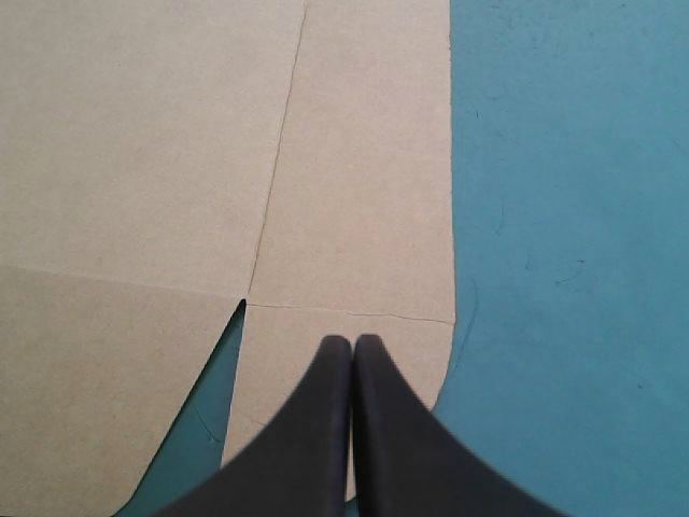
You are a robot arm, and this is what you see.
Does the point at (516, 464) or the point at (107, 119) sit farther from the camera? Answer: the point at (107, 119)
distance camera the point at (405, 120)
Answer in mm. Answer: ~319mm
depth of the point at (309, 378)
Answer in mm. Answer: ~97mm
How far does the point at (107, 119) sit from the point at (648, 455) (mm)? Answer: ~322mm
